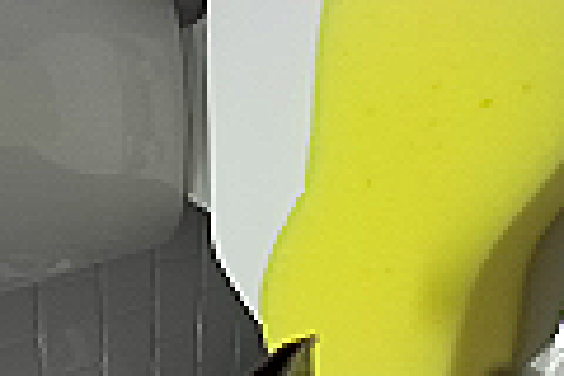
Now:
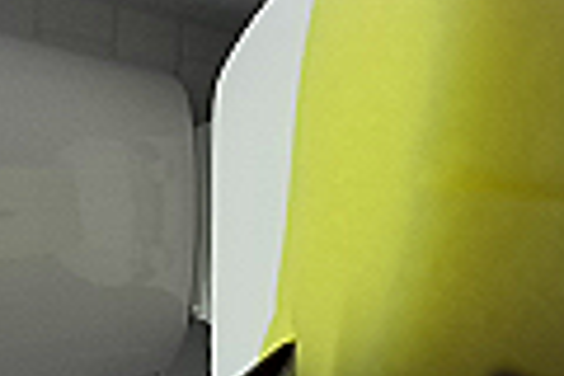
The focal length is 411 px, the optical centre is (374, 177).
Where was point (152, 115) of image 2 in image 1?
[137, 14]
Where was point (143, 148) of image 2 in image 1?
[130, 46]
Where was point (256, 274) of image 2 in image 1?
[243, 164]
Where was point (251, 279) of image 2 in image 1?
[239, 168]
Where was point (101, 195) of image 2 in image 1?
[95, 90]
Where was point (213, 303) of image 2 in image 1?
[204, 189]
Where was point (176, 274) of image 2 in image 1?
[169, 165]
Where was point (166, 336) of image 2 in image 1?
[164, 216]
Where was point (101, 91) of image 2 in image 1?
out of view
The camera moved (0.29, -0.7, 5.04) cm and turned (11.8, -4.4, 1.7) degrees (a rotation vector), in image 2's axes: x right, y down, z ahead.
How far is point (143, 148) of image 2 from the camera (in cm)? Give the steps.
Same point in image 1: (130, 46)
Lens distortion: small
Corrected for the turn = (130, 46) rotated by (-11.8, 4.4, -1.7) degrees = (177, 144)
Shift in x = 177 − 143 = 34 px
Pixels from centre = 177 − 374 = -197 px
Depth = (focal length × move right − pixels from centre × move ahead) ÷ shift = (411 × 0.29 − (-197) × 5.04) ÷ 34 = (119.19 − (-992.88)) ÷ 34 = 1112.07 ÷ 34 = 32.7 cm
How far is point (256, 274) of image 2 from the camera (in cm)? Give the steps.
Same point in image 1: (243, 164)
Lens distortion: small
Corrected for the turn = (243, 164) rotated by (-11.8, 4.4, -1.7) degrees = (276, 252)
Shift in y = 252 − 274 = -22 px
Pixels from centre = 252 − 177 = 75 px
Depth = (focal length × move down − pixels from centre × move ahead) ÷ shift = (411 × (-0.7) − 75 × 5.04) ÷ (-22) = (-287.7 − 378) ÷ (-22) = -665.7 ÷ (-22) = 30.3 cm
